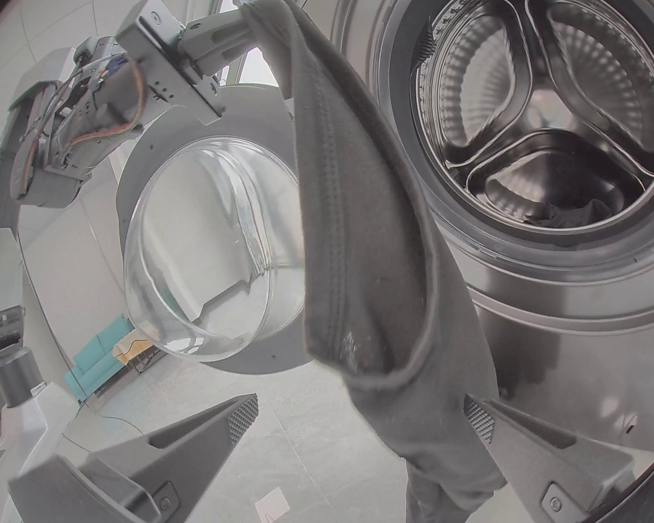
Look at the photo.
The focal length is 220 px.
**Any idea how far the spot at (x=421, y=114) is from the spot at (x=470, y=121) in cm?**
About 22.8 centimeters.

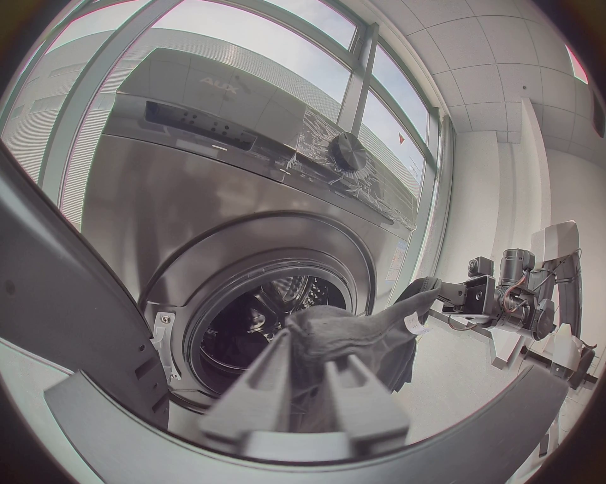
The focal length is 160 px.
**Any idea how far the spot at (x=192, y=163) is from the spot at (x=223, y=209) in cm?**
About 5.6 centimeters.

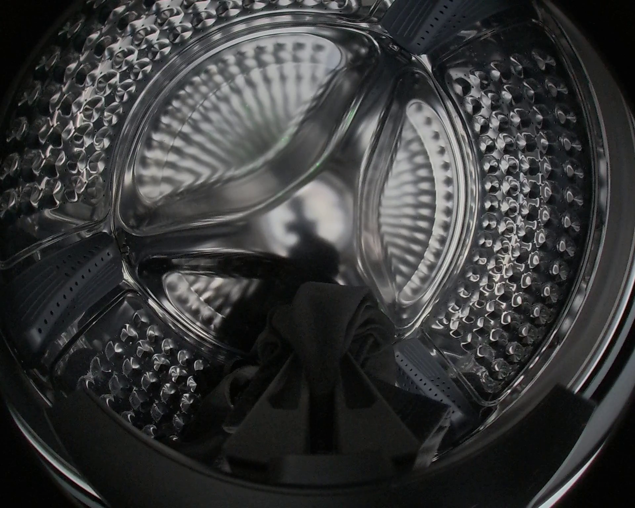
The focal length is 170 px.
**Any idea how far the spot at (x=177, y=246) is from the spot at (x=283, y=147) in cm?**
About 15.6 centimeters.

